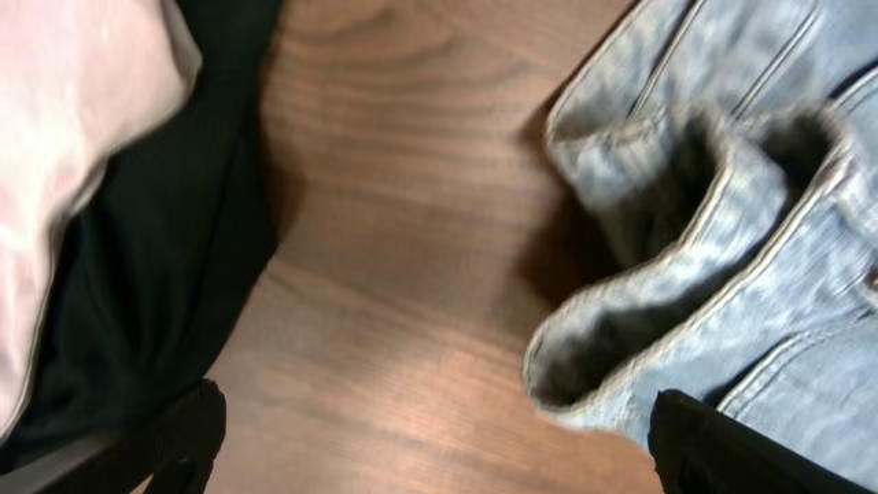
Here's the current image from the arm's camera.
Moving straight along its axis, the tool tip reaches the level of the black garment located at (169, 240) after 90 millimetres.
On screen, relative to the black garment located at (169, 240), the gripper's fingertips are lower.
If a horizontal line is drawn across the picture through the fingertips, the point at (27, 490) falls below it.
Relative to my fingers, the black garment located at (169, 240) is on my left.
